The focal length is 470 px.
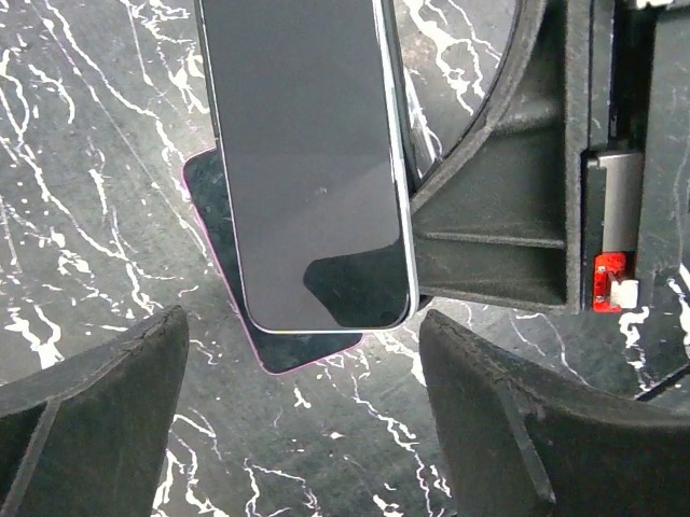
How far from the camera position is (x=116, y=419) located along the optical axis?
3.58 inches

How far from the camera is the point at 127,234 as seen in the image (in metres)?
0.28

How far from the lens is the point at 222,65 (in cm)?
17.2

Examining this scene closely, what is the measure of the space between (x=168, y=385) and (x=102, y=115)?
0.21m

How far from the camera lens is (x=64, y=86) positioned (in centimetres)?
26.6

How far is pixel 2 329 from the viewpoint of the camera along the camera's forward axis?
0.28 m

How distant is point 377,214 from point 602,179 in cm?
6.7

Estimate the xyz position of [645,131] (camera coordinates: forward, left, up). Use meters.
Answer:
(0.121, -0.074, 0.031)

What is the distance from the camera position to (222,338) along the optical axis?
0.29 m

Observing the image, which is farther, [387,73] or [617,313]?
[617,313]

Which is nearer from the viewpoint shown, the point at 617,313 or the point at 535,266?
the point at 535,266

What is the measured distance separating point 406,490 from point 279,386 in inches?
4.56

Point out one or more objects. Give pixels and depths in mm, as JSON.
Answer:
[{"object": "phone", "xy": [308, 162], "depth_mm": 169}]

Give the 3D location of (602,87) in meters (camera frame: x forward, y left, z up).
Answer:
(0.120, -0.064, 0.043)

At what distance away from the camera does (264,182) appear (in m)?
0.18

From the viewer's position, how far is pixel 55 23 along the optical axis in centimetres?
26.2

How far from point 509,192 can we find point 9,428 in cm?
14.2

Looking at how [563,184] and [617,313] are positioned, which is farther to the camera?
[617,313]
